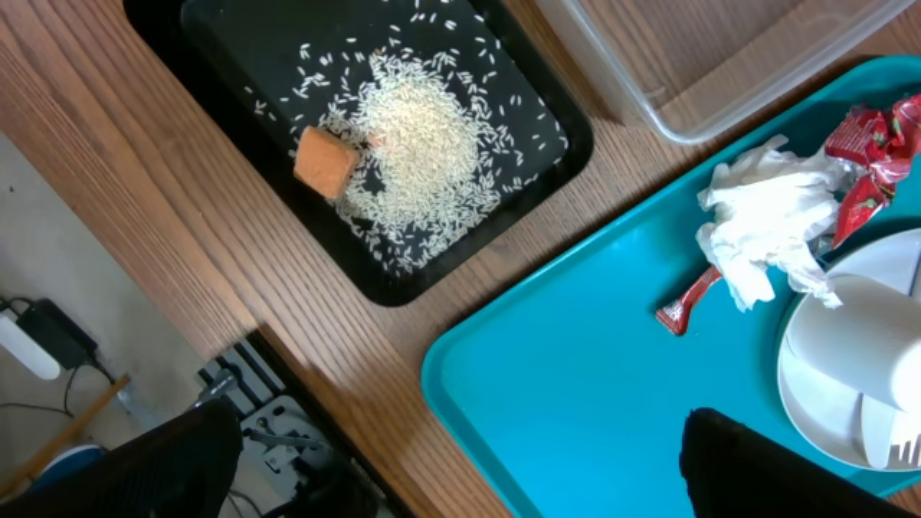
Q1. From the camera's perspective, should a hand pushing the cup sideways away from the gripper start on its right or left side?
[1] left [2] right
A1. [1] left

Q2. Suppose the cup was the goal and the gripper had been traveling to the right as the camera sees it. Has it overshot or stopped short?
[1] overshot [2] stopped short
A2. [2] stopped short

